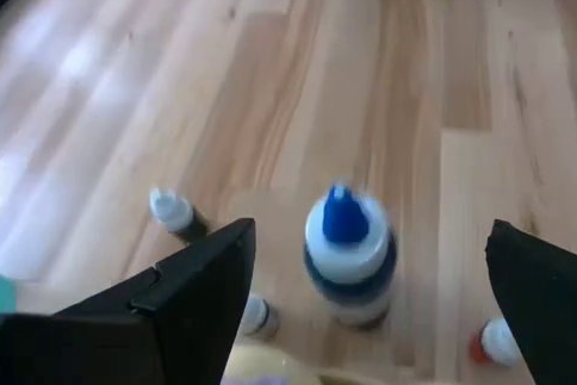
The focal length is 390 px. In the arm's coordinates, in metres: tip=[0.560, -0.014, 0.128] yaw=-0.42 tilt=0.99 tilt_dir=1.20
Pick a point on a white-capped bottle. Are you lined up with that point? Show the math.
White-capped bottle: at (352, 249)
Spot straight below the gripper: (379, 271)
Offset right in the image ~ -0.008 m
Offset up in the image ~ 0.003 m
Image right, in the arm's axes = (cos(yaw), sin(yaw)) = (cos(-0.42), sin(-0.42)) = (0.913, -0.408)
Image up, in the arm's axes = (-sin(yaw), cos(yaw)) = (0.408, 0.913)
Move = offset right * image right + offset up * image up = -0.008 * (0.913, -0.408) + 0.003 * (0.408, 0.913) = (-0.006, 0.006) m
New position = tip + move = (0.560, -0.014) + (-0.006, 0.006) = (0.554, -0.008) m
Distance to move = sqrt((-0.006)**2 + 0.006**2) = 0.008 m
Lined up (within 0.02 m)? 0.008 < 0.02, so yes
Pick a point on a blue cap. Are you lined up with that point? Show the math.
Blue cap: at (346, 222)
Spot straight below the gripper: (379, 271)
Offset right in the image ~ -0.009 m
Offset up in the image ~ 0.007 m
Image right, in the arm's axes = (cos(yaw), sin(yaw)) = (cos(-0.42), sin(-0.42)) = (0.913, -0.408)
Image up, in the arm's axes = (-sin(yaw), cos(yaw)) = (0.408, 0.913)
Move = offset right * image right + offset up * image up = -0.009 * (0.913, -0.408) + 0.007 * (0.408, 0.913) = (-0.005, 0.010) m
New position = tip + move = (0.560, -0.014) + (-0.005, 0.010) = (0.555, -0.004) m
Distance to move = sqrt((-0.005)**2 + 0.010**2) = 0.011 m
Lined up (within 0.02 m)? 0.011 < 0.02, so yes
